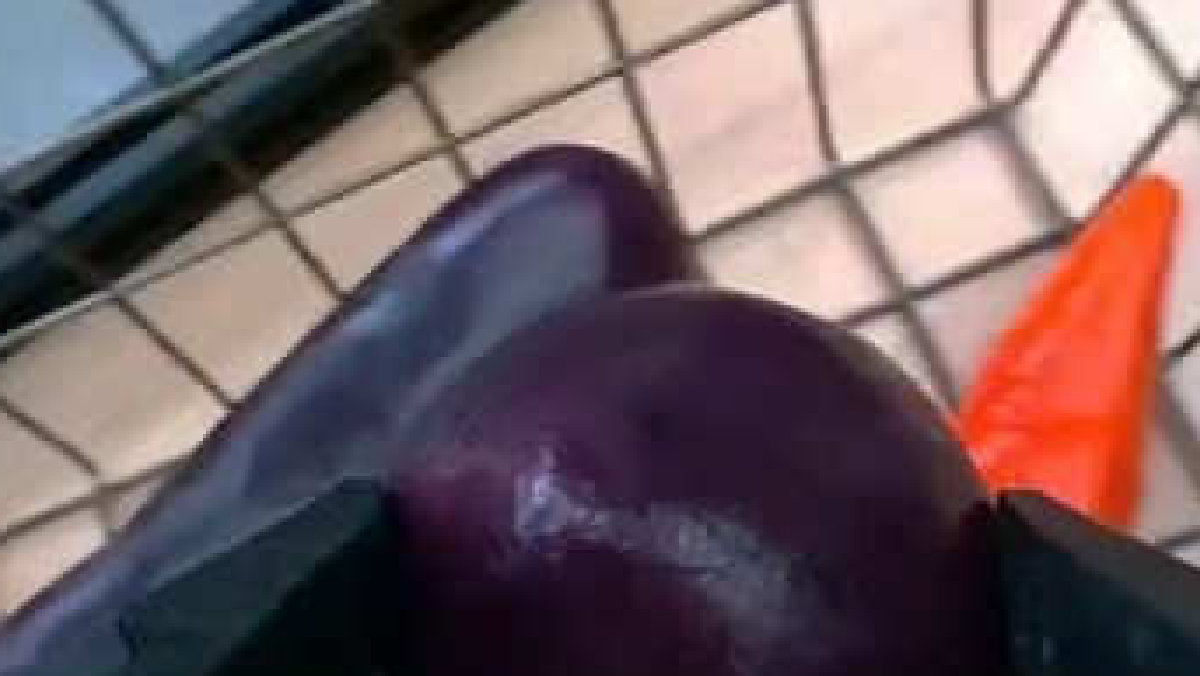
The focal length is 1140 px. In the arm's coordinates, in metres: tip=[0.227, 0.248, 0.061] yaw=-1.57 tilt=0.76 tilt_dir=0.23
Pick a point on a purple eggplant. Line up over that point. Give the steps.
Purple eggplant: pixel (673, 628)
Going straight down, the gripper lands at: (681, 554)
Offset right in the picture: about 0.002 m
Offset up in the picture: about -0.010 m
Picture right, in the arm's axes = (cos(yaw), sin(yaw)) = (cos(-1.57), sin(-1.57)) = (0.001, -1.000)
Picture up, in the arm's axes = (-sin(yaw), cos(yaw)) = (1.000, 0.001)
Move = offset right * picture right + offset up * picture up = 0.002 * (0.001, -1.000) + (-0.010) * (1.000, 0.001) = (-0.010, -0.002) m
Goal = tip + move = (0.227, 0.248) + (-0.010, -0.002) = (0.217, 0.246) m
Distance to move = sqrt((-0.010)^2 + (-0.002)^2) = 0.010 m
Lined up before moving (within 0.02 m)? 0.010 < 0.02, so yes
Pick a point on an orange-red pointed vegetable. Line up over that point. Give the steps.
Orange-red pointed vegetable: pixel (1065, 380)
Going straight down, the gripper lands at: (681, 554)
Offset right in the picture: about 0.049 m
Offset up in the picture: about 0.034 m
Picture right, in the arm's axes = (cos(yaw), sin(yaw)) = (cos(-1.57), sin(-1.57)) = (0.001, -1.000)
Picture up, in the arm's axes = (-sin(yaw), cos(yaw)) = (1.000, 0.001)
Move = offset right * picture right + offset up * picture up = 0.049 * (0.001, -1.000) + 0.034 * (1.000, 0.001) = (0.034, -0.049) m
Goal = tip + move = (0.227, 0.248) + (0.034, -0.049) = (0.261, 0.199) m
Distance to move = sqrt(0.034^2 + (-0.049)^2) = 0.060 m
Lined up before moving (within 0.02 m)? 0.060 >= 0.02, so no
